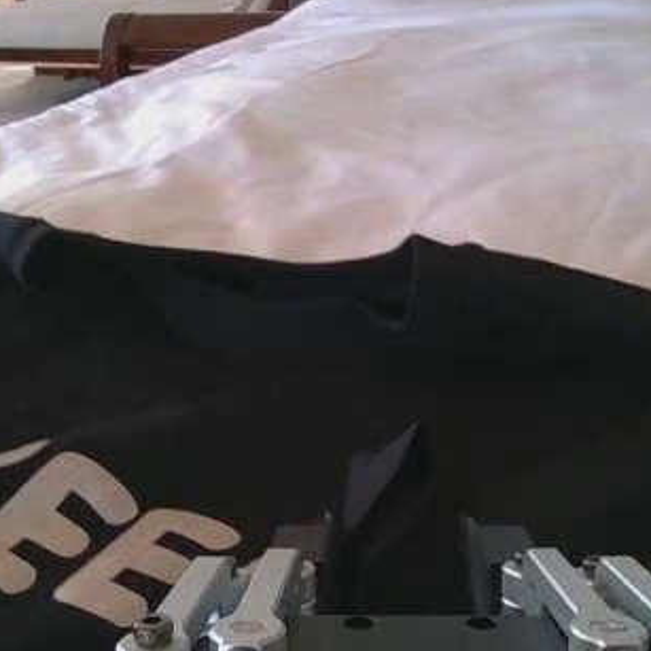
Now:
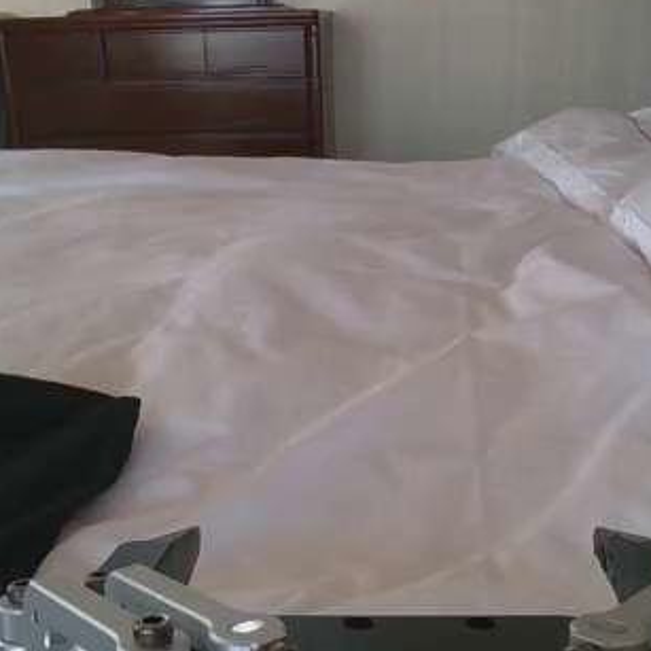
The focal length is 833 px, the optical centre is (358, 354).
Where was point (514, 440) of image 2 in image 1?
out of view
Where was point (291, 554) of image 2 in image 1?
out of view
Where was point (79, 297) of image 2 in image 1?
[593, 156]
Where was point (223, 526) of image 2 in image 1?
out of view
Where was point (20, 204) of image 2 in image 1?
[455, 35]
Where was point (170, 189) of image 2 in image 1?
[637, 21]
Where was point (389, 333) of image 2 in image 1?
out of view
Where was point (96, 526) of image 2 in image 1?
out of view
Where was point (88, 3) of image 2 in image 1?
out of view
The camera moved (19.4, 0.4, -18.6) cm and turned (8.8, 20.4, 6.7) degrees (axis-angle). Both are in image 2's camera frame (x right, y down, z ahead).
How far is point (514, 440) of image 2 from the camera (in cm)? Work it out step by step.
Match in image 1: out of view, so can't triangulate
Depth ≈ 49.9 cm
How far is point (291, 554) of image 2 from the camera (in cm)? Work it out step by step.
Match in image 1: out of view, so can't triangulate
Depth ≈ 41.4 cm
